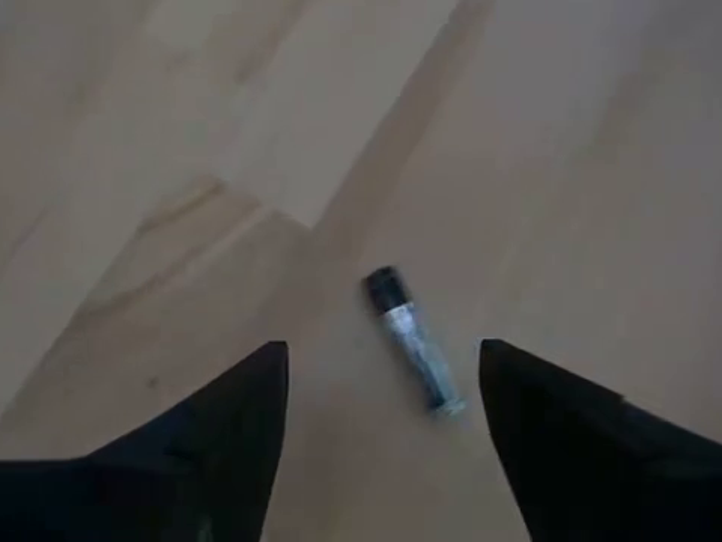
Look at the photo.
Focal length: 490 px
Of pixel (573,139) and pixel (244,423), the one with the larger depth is pixel (573,139).
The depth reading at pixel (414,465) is 13.1 centimeters.
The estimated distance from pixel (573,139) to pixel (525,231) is 3.9 centimeters.
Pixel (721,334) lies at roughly 14.7 centimeters from the camera.
